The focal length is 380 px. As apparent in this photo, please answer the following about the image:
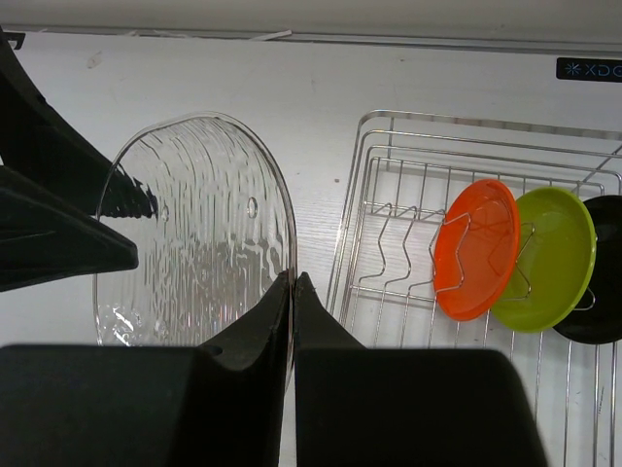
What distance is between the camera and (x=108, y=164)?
0.211 meters

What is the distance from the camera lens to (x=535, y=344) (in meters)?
0.438

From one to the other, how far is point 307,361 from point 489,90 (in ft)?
1.922

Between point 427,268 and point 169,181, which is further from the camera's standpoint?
point 427,268

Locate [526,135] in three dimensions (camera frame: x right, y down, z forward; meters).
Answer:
(0.282, -0.136, 0.494)

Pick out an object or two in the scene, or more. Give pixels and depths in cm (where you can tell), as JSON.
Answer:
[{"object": "dish rack", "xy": [389, 155], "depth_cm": 51.6}, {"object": "orange plate", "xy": [477, 249], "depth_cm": 39.2}, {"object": "clear plate", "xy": [194, 225]}]

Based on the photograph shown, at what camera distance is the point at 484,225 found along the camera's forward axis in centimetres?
39.3

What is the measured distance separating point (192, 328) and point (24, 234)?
0.086m

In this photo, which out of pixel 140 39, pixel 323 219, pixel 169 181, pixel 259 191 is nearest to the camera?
pixel 259 191

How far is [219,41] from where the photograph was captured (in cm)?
60.4

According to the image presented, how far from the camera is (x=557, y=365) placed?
0.430 m

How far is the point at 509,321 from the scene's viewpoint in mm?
394

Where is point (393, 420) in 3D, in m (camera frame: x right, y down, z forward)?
(0.006, 0.014, 0.030)

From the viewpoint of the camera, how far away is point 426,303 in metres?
0.469

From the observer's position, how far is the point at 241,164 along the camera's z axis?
0.592 ft

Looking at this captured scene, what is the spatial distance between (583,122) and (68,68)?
791mm

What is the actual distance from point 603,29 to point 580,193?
0.229 m

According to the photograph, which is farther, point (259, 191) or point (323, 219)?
point (323, 219)
